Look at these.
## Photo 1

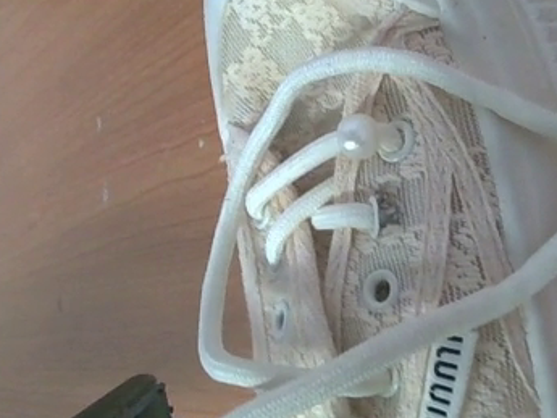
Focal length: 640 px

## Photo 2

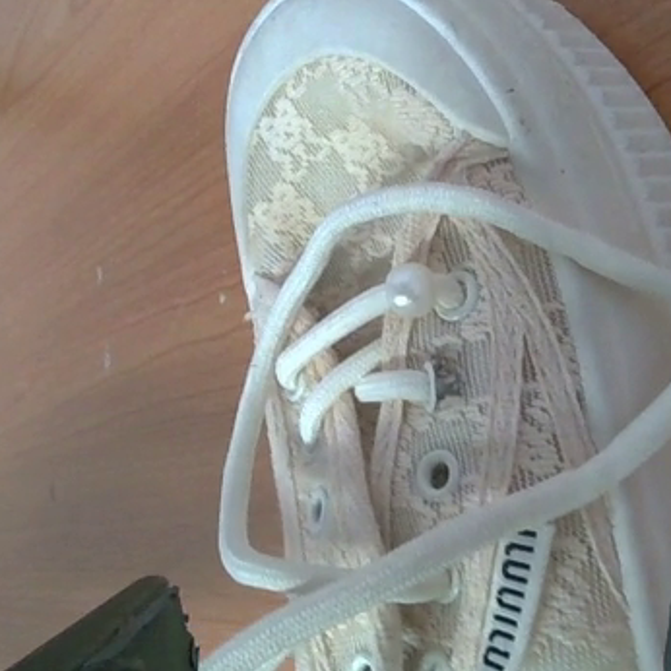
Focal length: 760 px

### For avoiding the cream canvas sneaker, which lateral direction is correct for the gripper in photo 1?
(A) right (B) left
B

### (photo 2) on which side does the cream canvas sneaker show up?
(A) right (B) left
A

